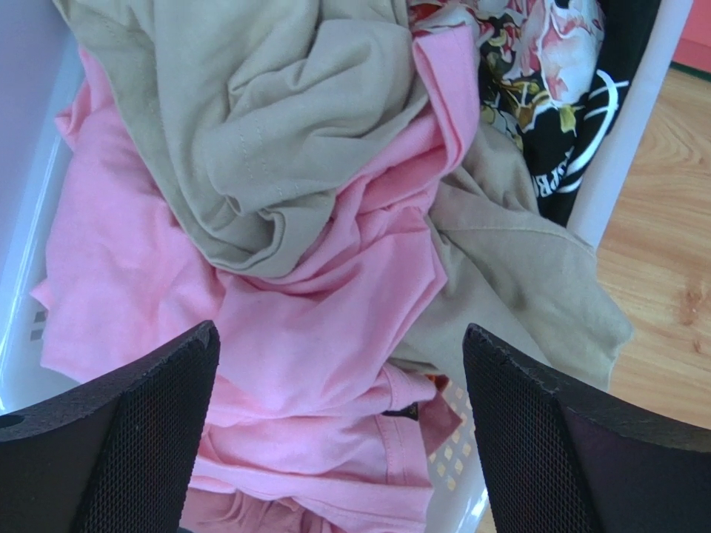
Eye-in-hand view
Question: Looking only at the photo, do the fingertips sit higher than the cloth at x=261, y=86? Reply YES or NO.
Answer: NO

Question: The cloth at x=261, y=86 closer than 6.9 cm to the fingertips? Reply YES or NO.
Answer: NO

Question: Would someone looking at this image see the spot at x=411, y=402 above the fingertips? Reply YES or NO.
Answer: NO

